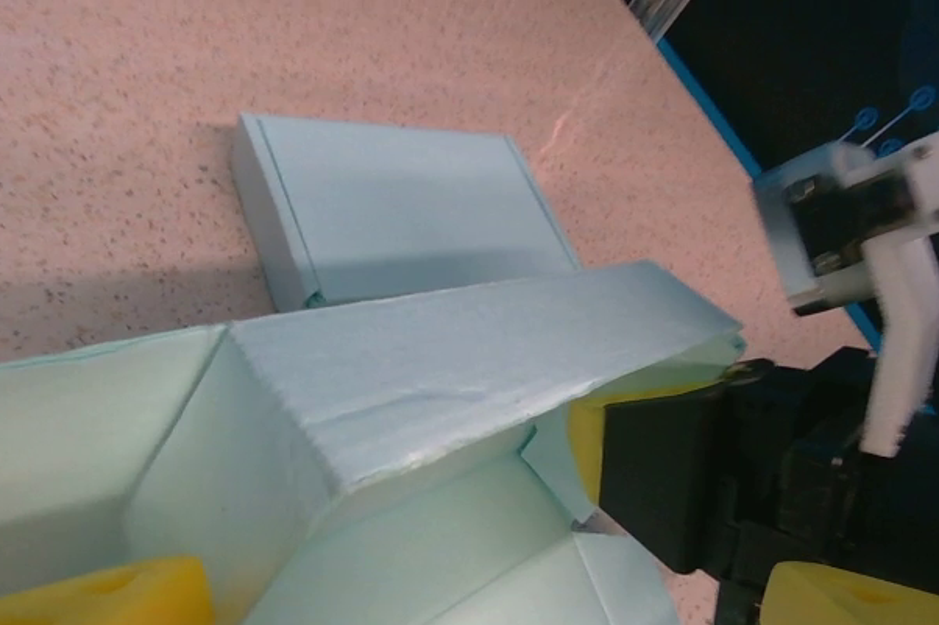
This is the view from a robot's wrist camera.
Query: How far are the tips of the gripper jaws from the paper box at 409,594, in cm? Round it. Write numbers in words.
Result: eleven centimetres
